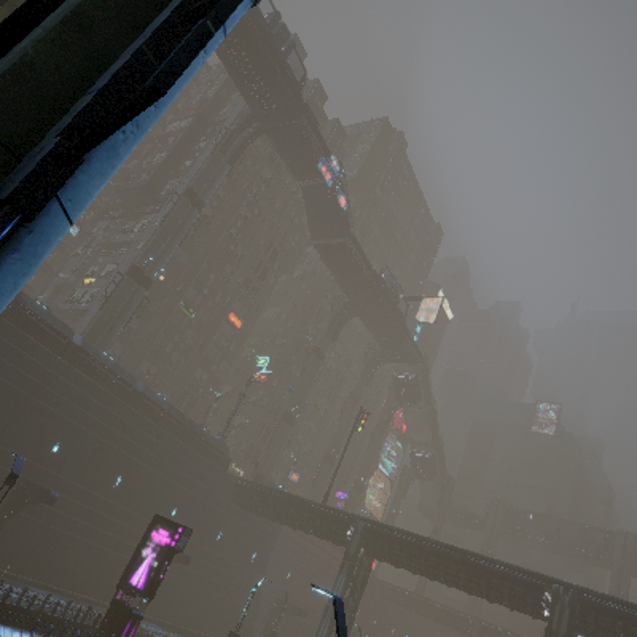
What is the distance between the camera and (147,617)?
36346 millimetres

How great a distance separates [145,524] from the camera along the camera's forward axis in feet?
120

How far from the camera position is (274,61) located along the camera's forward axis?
144ft

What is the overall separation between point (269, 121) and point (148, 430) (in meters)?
30.4

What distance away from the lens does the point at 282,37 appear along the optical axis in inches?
1753

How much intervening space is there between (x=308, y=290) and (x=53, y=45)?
69167 mm

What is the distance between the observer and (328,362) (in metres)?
74.9

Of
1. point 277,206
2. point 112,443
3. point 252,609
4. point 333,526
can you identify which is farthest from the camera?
point 277,206

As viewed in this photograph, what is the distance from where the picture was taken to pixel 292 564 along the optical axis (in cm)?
5151

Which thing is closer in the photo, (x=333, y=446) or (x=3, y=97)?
(x=3, y=97)

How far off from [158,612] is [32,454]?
1719cm

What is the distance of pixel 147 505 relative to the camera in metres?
37.0

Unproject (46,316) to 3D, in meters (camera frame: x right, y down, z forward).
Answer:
(-17.03, -0.10, 31.38)

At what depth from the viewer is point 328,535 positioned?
37.9 metres

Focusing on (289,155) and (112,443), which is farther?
(289,155)

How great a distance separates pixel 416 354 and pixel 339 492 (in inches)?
977

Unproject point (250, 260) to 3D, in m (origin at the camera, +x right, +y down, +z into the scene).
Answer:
(-8.08, -6.70, 59.93)

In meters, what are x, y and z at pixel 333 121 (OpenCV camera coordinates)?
(1.91, -26.97, 71.71)

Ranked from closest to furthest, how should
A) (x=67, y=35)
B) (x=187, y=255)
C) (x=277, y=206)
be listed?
(x=67, y=35), (x=187, y=255), (x=277, y=206)

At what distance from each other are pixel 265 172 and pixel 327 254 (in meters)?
12.7

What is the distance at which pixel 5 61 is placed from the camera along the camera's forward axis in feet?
10.3

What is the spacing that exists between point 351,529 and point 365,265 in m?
29.6

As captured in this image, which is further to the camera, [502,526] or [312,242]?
[502,526]
